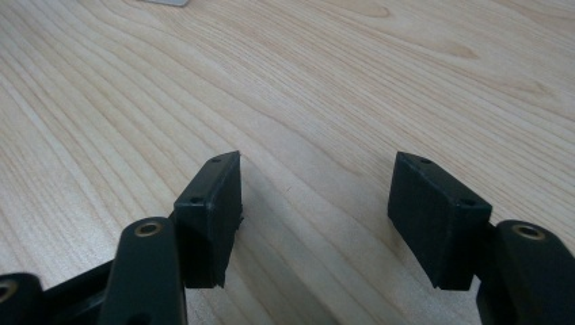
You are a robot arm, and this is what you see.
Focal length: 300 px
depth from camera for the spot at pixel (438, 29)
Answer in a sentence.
The z-distance from the camera to the spot at pixel (438, 29) is 0.159 m.
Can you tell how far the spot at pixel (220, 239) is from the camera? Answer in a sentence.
From the viewpoint of this photo, the spot at pixel (220, 239) is 0.072 m away.
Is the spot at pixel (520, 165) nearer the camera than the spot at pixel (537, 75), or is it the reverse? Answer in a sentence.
Measured from the camera, the closer of the spot at pixel (520, 165) and the spot at pixel (537, 75) is the spot at pixel (520, 165).
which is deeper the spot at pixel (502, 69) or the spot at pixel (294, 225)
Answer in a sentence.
In terms of distance to the camera, between the spot at pixel (502, 69) and the spot at pixel (294, 225) the larger belongs to the spot at pixel (502, 69).
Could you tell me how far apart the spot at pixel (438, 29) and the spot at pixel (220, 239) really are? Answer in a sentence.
From the spot at pixel (438, 29) to the spot at pixel (220, 239) it is 0.160 m.
